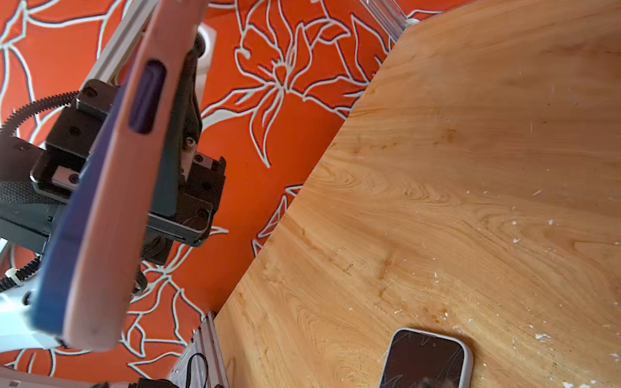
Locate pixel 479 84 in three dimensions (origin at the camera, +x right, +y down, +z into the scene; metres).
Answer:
(0.213, -0.131, 0.465)

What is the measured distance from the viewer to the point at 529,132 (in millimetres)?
367

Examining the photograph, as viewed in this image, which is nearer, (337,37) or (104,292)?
(104,292)

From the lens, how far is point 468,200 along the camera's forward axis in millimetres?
375

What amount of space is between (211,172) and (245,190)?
495mm

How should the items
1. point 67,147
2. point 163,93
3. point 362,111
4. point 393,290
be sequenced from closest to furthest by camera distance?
point 163,93 < point 67,147 < point 393,290 < point 362,111

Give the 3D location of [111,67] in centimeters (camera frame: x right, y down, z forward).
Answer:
(-35.1, -20.8, 54.0)

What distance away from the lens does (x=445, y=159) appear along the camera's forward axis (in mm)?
434

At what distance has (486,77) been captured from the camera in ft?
1.526

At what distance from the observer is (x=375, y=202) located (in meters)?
0.486

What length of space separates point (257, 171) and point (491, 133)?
0.440 m

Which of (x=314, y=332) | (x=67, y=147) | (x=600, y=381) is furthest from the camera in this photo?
(x=314, y=332)

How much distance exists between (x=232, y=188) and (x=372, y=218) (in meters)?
0.338

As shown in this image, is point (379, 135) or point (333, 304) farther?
point (379, 135)

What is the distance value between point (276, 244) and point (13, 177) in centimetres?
47.5

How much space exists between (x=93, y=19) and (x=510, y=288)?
691 millimetres

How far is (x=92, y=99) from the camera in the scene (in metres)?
0.176

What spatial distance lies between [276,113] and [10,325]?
563mm

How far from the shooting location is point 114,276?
0.057 m

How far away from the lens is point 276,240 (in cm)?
65.1

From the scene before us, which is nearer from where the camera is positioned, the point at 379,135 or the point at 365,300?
the point at 365,300

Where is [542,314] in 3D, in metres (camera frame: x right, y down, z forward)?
(0.171, 0.085, 0.267)

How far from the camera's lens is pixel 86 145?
0.558 feet
